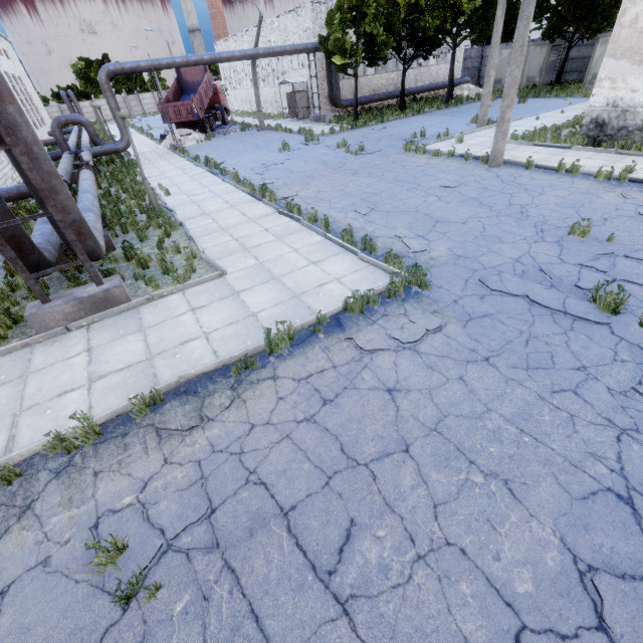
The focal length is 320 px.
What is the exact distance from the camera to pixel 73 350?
619cm

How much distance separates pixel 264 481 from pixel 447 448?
2208 millimetres

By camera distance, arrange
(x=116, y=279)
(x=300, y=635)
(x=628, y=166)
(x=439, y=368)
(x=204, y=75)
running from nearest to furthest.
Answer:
(x=300, y=635)
(x=439, y=368)
(x=116, y=279)
(x=628, y=166)
(x=204, y=75)

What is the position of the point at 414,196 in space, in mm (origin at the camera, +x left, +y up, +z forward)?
(-3144, 4231, 10875)

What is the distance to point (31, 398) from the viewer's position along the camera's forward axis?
17.3 ft

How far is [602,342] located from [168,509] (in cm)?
639

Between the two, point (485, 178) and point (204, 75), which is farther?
point (204, 75)

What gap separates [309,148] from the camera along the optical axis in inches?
772

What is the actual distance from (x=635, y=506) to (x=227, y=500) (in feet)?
13.8

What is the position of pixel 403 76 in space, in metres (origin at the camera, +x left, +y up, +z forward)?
(-6.52, 19.48, 25.59)

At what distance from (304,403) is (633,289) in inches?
245

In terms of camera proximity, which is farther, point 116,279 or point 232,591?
point 116,279

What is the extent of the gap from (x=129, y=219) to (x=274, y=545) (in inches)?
462

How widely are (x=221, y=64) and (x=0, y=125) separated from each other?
51.4 m

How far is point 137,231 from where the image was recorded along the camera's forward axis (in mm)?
10031

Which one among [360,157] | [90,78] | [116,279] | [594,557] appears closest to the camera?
[594,557]

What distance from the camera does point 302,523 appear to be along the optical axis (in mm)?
3379

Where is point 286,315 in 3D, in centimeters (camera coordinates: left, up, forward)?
(68, 11, 631)

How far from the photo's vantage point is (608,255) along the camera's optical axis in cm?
675

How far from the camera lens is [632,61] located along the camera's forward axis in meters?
11.3

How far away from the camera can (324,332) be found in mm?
5801

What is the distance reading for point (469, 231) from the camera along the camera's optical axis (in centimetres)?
834

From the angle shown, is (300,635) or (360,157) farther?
(360,157)
